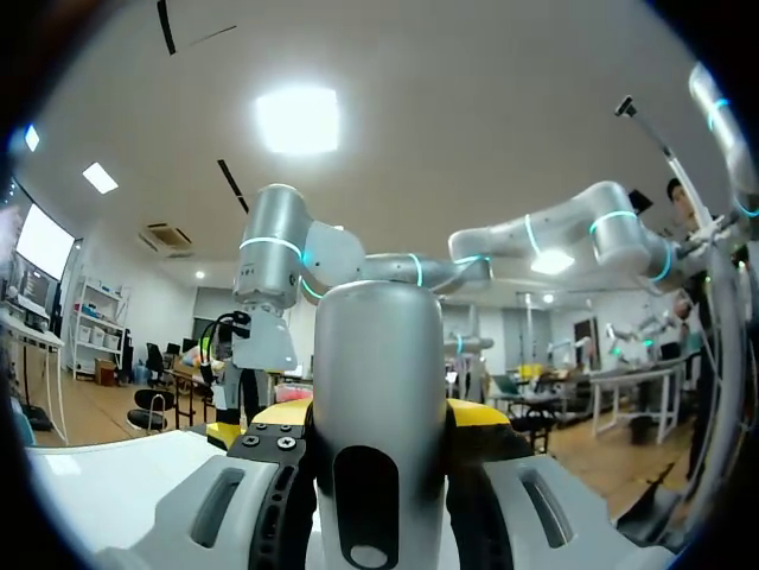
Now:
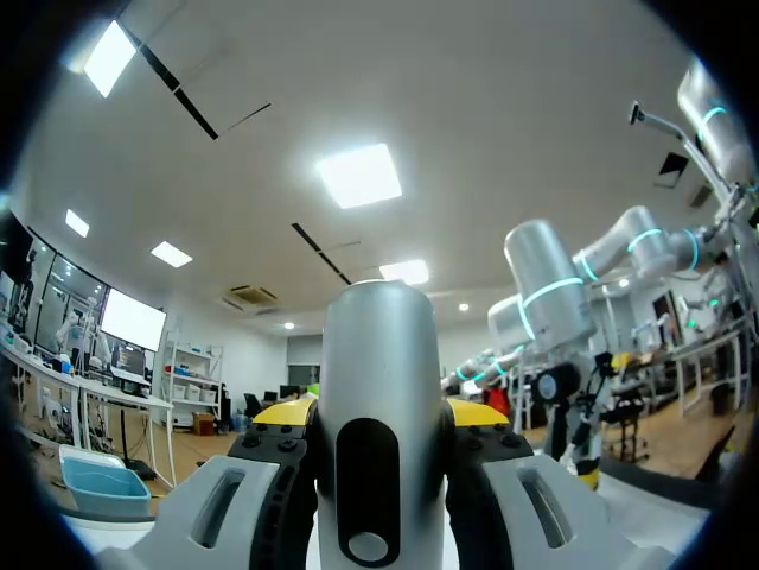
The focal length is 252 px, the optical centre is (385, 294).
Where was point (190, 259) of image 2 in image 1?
[116, 185]
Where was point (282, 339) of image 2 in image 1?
[192, 288]
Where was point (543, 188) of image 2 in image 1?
[490, 181]
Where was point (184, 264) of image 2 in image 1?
[110, 190]
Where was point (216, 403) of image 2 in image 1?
[118, 350]
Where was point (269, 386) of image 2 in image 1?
[173, 338]
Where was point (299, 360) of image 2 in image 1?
[205, 313]
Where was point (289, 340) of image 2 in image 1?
[199, 290]
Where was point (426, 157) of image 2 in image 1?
[374, 116]
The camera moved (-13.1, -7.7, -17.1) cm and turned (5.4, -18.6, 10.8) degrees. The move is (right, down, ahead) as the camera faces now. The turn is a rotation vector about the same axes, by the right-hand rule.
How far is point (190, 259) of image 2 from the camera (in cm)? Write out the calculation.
In image 1: (116, 185)
Lens distortion: too large to triangulate
Estimated depth ≈ 279.2 cm
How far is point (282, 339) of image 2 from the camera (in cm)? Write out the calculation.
In image 1: (192, 288)
Lens distortion: too large to triangulate
Estimated depth ≈ 592.2 cm
